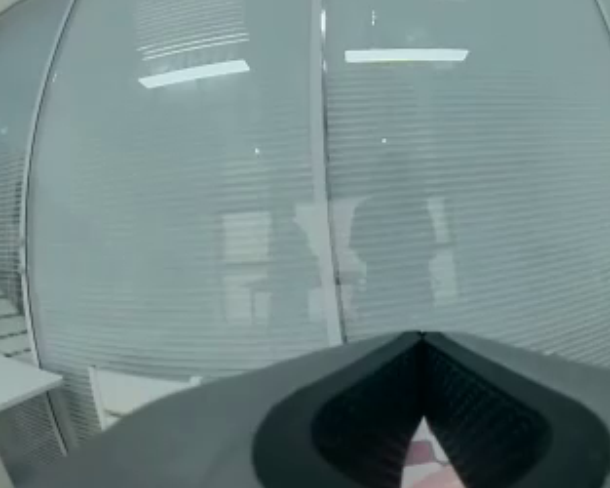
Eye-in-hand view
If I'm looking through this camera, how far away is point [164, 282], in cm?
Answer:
about 79.0 cm
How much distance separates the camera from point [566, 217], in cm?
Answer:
about 56.8 cm
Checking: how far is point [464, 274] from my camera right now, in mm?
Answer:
about 642 mm
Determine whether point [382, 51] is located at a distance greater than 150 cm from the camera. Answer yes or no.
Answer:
no
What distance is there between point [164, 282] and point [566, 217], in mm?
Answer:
about 1066 mm
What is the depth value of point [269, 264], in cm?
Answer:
about 73.0 cm
